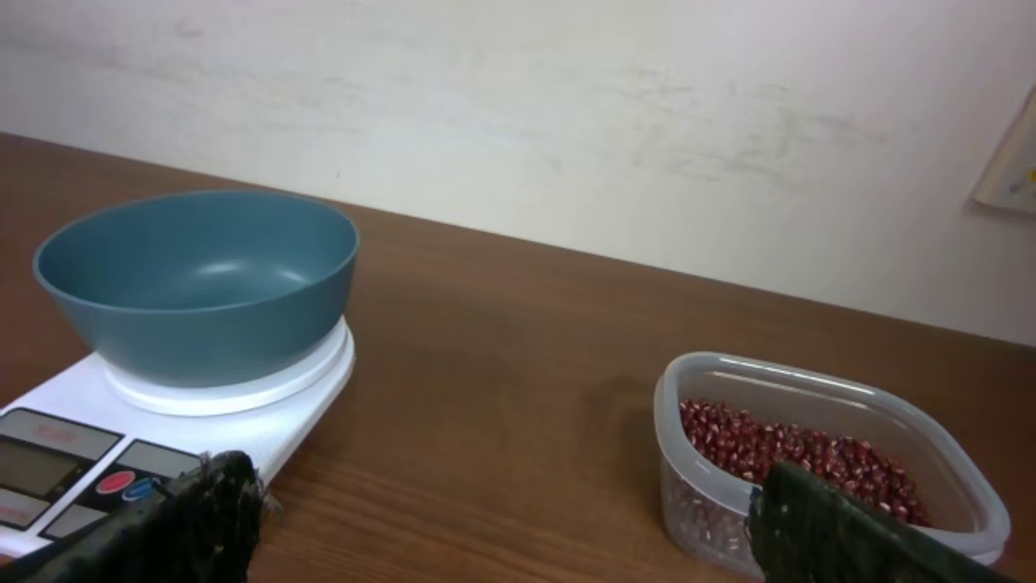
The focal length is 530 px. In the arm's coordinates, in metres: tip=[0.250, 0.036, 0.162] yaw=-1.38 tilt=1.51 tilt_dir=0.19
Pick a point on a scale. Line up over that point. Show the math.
Scale: pixel (106, 431)
Where the gripper would land: below the picture
Error right in the picture: about -0.206 m
Error up in the picture: about 0.143 m
Picture right, in the arm's axes = (cos(yaw), sin(yaw)) = (cos(-1.38), sin(-1.38)) = (0.190, -0.982)
Picture up, in the arm's axes = (-sin(yaw), cos(yaw)) = (0.982, 0.190)
Move = error right * picture right + error up * picture up = -0.206 * (0.190, -0.982) + 0.143 * (0.982, 0.190) = (0.101, 0.229) m
Goal = tip + move = (0.250, 0.036) + (0.101, 0.229) = (0.351, 0.265) m
Distance to move = sqrt(0.101^2 + 0.229^2) = 0.250 m
Lined up to begin with (within 0.02 m)? 0.250 >= 0.02, so no
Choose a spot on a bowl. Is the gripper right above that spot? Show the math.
Bowl: pixel (196, 280)
Where the gripper would land: below the picture
Error right in the picture: about -0.218 m
Error up in the picture: about 0.265 m
Picture right, in the arm's axes = (cos(yaw), sin(yaw)) = (cos(-1.38), sin(-1.38)) = (0.190, -0.982)
Picture up, in the arm's axes = (-sin(yaw), cos(yaw)) = (0.982, 0.190)
Move = error right * picture right + error up * picture up = -0.218 * (0.190, -0.982) + 0.265 * (0.982, 0.190) = (0.219, 0.264) m
Goal = tip + move = (0.250, 0.036) + (0.219, 0.264) = (0.469, 0.300) m
Distance to move = sqrt(0.219^2 + 0.264^2) = 0.343 m
Lined up (within 0.02 m)? 0.343 >= 0.02, so no
